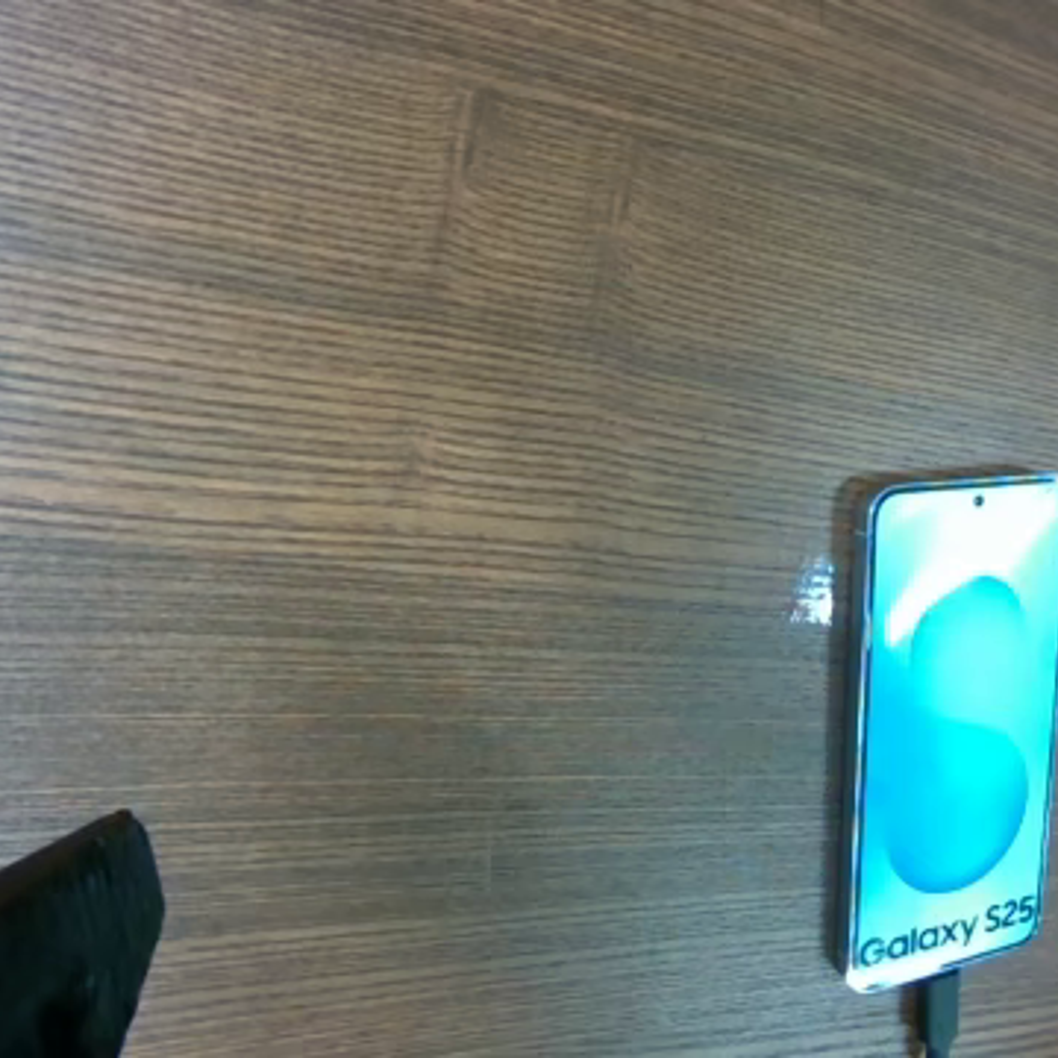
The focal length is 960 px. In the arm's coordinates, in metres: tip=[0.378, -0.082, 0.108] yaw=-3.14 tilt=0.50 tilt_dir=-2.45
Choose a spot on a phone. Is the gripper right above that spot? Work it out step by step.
Phone: at (962, 574)
Where the gripper would land: (405, 609)
Error right in the picture ≈ 0.147 m
Error up in the picture ≈ 0.000 m
Picture right, in the arm's axes = (cos(yaw), sin(yaw)) = (cos(-3.14), sin(-3.14)) = (-1.000, -0.002)
Picture up, in the arm's axes = (-sin(yaw), cos(yaw)) = (0.002, -1.000)
Move = error right * picture right + error up * picture up = 0.147 * (-1.000, -0.002) + 0.000 * (0.002, -1.000) = (-0.147, 0.000) m
Target = tip + move = (0.378, -0.082) + (-0.147, 0.000) = (0.231, -0.082) m
Distance to move = sqrt((-0.147)^2 + 0.000^2) = 0.147 m
Lined up (within 0.02 m)? 0.147 >= 0.02, so no
